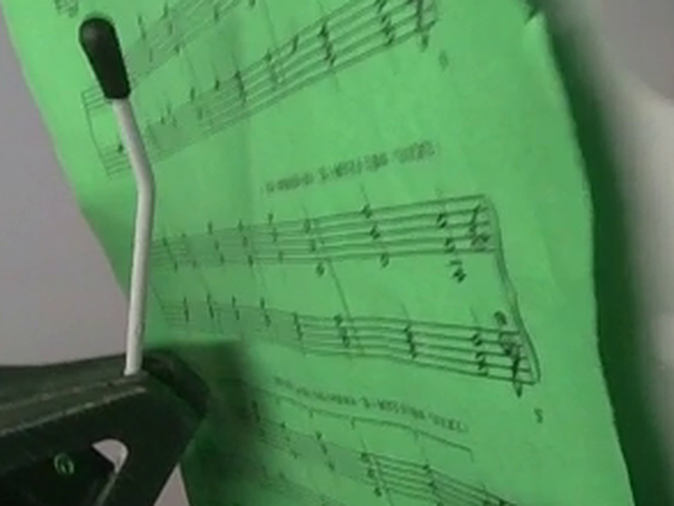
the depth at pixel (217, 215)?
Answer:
Roughly 0.181 m from the viewpoint.
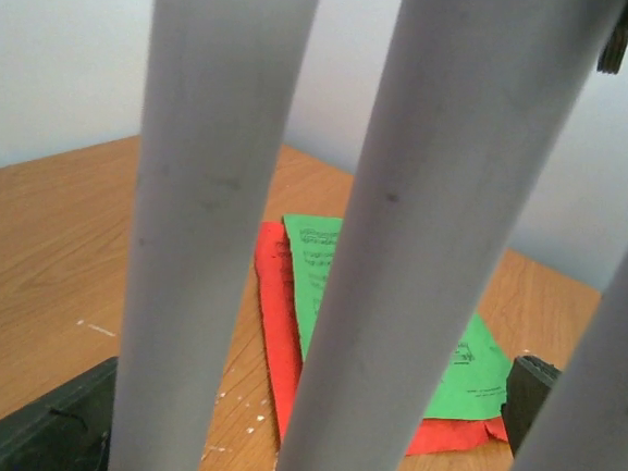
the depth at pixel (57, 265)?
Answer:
Roughly 0.388 m from the viewpoint.
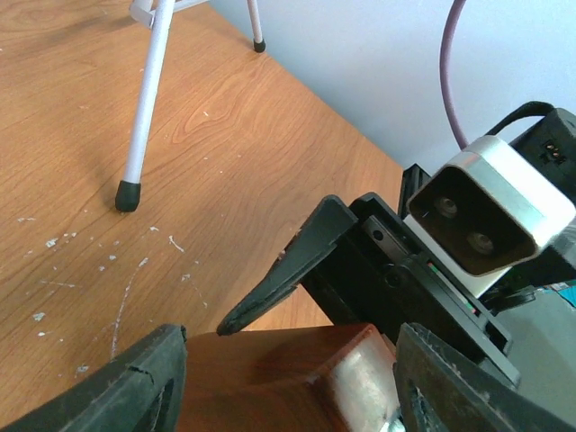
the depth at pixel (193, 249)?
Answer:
Roughly 0.327 m from the viewpoint.
